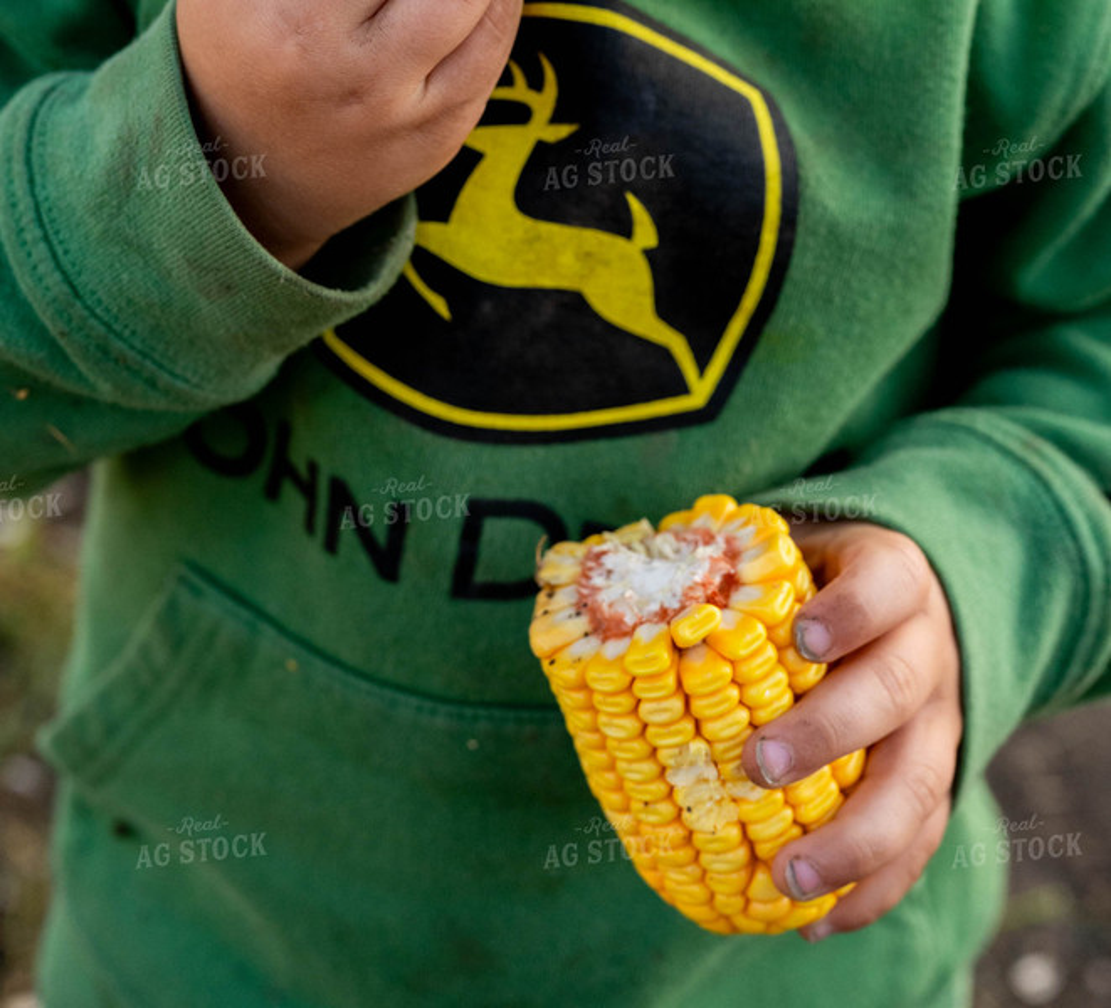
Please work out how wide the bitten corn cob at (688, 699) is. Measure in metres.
~0.047 m
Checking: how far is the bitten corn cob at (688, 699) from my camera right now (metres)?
~0.313 m
